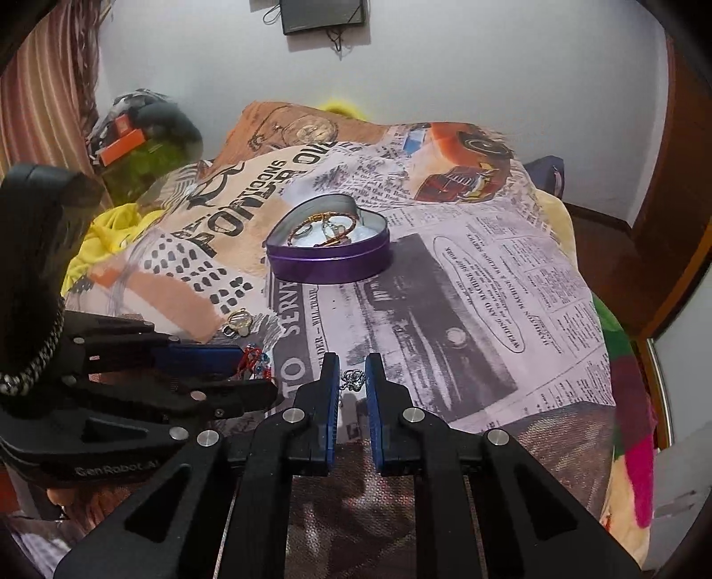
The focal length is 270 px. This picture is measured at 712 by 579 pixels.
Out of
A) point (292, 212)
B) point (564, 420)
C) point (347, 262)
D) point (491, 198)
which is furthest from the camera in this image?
point (491, 198)

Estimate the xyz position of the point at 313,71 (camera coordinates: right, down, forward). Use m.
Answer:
(-0.164, -1.117, 1.039)

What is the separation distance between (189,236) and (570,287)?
0.38m

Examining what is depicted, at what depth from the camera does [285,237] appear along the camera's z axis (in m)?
0.23

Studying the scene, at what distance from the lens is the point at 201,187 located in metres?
0.34

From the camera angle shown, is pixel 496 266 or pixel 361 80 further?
pixel 361 80

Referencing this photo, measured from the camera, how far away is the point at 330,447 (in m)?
0.07

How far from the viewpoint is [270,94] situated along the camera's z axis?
1148mm

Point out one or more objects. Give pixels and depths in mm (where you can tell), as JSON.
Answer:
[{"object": "small silver charm", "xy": [353, 379], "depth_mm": 151}, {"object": "bracelet", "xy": [253, 356]}]

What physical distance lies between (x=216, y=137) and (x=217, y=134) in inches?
0.98

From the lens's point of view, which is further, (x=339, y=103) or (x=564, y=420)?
(x=339, y=103)

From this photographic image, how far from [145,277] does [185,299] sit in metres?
0.06

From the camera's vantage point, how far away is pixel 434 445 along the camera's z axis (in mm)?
65

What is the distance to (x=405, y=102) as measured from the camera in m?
1.10

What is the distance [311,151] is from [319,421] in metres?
0.39

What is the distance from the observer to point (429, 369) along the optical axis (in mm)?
148

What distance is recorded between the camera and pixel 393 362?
15.5 centimetres

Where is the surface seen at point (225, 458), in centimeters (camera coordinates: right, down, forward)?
(-3.4, 4.6, 6.2)
